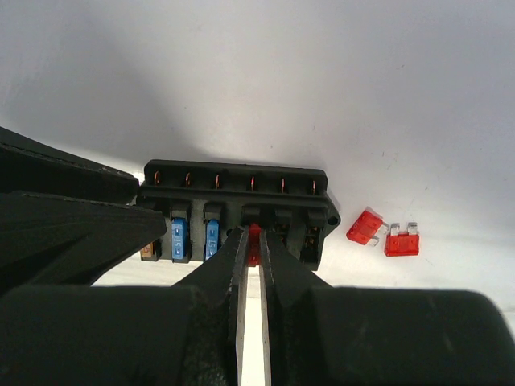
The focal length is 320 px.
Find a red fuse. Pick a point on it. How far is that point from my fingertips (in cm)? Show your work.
Where the fingertips would meet: at (247, 233), depth: about 14.9 cm
Red fuse: at (401, 243), depth: about 18.2 cm
Ahead = object depth - fingertip depth = 18.2 - 14.9 = 3.3 cm
Right of the fingertips: about 8.7 cm
Down from the fingertips: about 1.0 cm
Total distance = sqrt(ahead^2 + right^2 + down^2) = sqrt(3.3^2 + 8.7^2 + 1.0^2) = 9.4 cm
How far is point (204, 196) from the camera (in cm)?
14.9
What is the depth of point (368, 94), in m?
0.150
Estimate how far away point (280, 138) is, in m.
0.159
